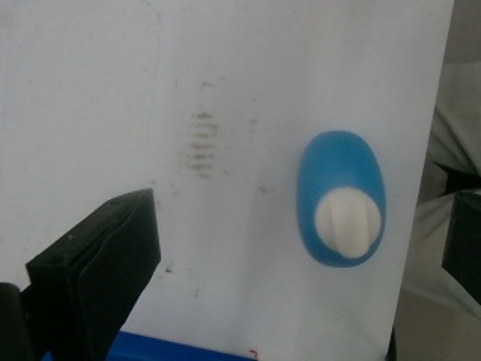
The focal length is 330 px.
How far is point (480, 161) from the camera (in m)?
0.469
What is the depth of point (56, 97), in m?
0.374
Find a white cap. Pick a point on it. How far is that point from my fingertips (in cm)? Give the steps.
Where the fingertips would meet: at (297, 199), depth ~ 11.2 cm
White cap: at (347, 221), depth ~ 16.2 cm
Ahead = object depth - fingertip depth = 16.2 - 11.2 = 5.0 cm
Right of the fingertips ~ 3.0 cm
Down from the fingertips ~ 1.4 cm
Straight-line distance = sqrt(ahead**2 + right**2 + down**2) = sqrt(5.0**2 + 3.0**2 + 1.4**2) = 6.0 cm
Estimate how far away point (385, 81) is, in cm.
33.8
